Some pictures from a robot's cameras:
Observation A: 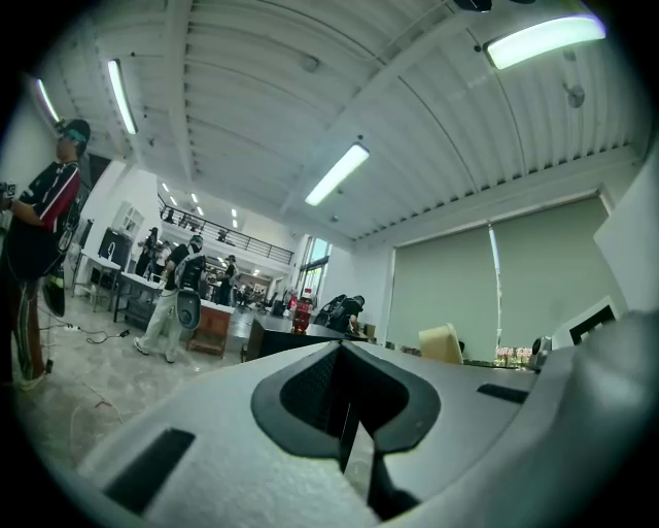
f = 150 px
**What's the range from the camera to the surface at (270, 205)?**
2.75 m

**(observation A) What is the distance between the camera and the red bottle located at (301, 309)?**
0.53 m

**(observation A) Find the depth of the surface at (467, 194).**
1.64 m

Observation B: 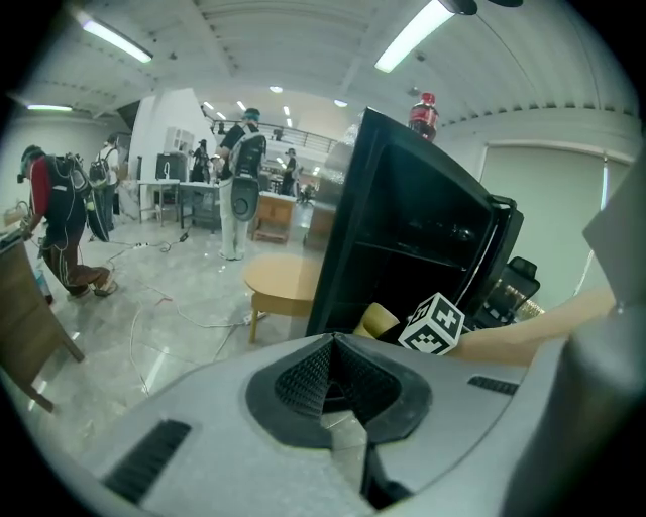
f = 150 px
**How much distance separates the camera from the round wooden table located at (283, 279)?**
0.79 m

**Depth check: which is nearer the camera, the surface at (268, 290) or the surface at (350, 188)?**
The surface at (350, 188)

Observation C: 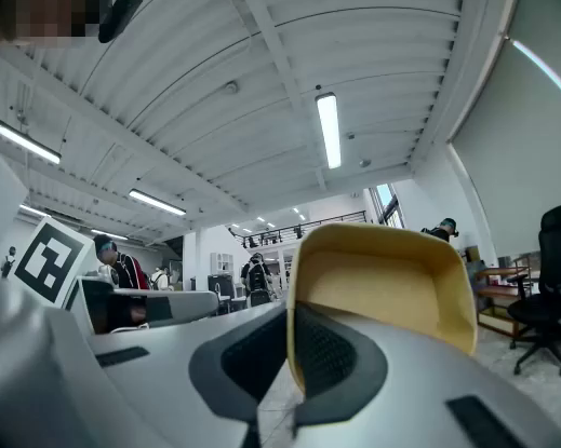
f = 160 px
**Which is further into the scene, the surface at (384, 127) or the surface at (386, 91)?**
The surface at (384, 127)

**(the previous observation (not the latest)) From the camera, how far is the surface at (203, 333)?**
0.77 m

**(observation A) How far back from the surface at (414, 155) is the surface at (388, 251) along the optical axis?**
1.40 m

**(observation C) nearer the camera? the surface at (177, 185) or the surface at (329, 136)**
The surface at (329, 136)

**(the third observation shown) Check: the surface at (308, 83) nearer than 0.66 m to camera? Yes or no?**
No

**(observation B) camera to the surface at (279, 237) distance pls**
2.31 m

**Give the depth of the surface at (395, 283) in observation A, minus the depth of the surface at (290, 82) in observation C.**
1.51 m

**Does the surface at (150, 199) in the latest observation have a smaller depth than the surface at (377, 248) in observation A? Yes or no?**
Yes

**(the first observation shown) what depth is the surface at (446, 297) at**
1.94 m

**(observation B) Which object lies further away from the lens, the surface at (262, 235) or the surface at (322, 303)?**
The surface at (262, 235)

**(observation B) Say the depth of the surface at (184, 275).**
1.18 m

